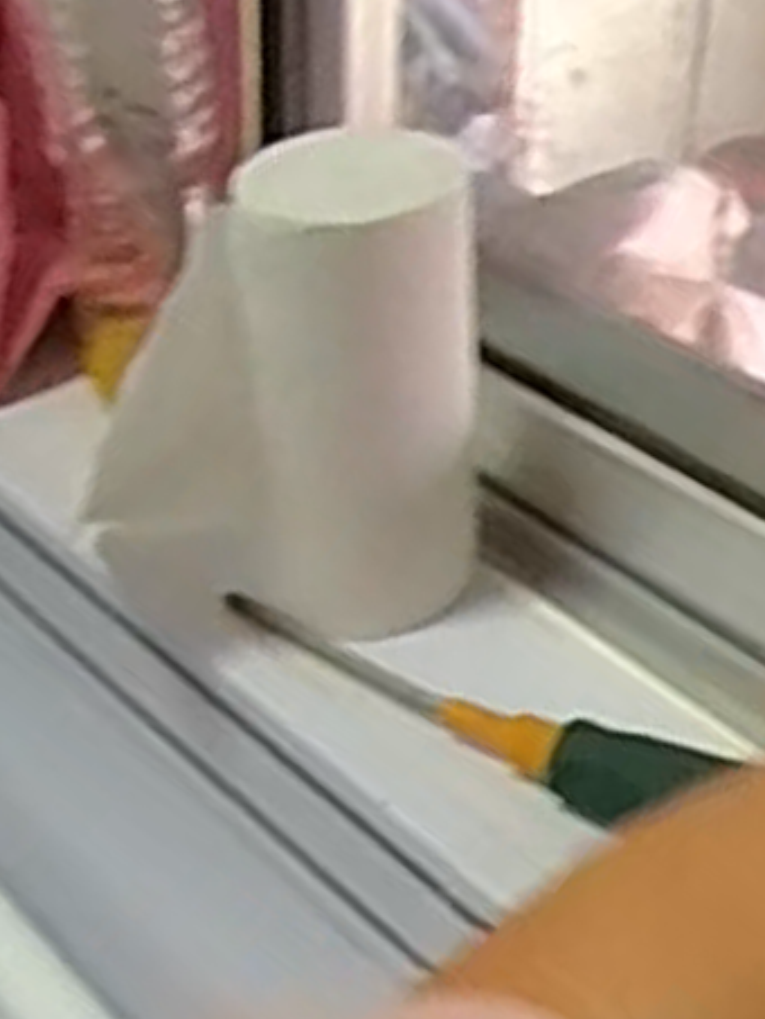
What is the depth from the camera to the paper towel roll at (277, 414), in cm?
58.7
